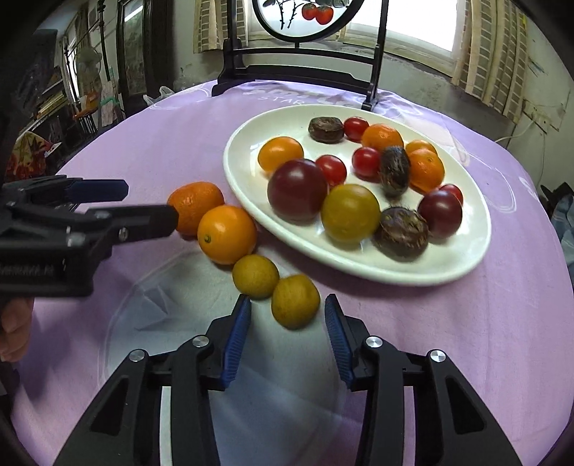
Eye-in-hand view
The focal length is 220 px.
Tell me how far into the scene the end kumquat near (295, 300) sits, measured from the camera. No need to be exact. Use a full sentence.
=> The end kumquat near (295, 300) is at a depth of 11 centimetres.
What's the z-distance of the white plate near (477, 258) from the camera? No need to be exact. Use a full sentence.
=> From where the picture was taken, the white plate near (477, 258) is about 11 centimetres away.
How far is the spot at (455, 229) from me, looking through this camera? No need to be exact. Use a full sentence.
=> The camera is separated from the spot at (455, 229) by 13 centimetres.
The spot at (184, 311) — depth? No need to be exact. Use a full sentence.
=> Measured from the camera, the spot at (184, 311) is 12 centimetres away.
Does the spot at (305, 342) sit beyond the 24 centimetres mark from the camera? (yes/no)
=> no
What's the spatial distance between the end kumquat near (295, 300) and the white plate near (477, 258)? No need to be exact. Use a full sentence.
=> A straight line from the end kumquat near (295, 300) to the white plate near (477, 258) would be 12 centimetres long.
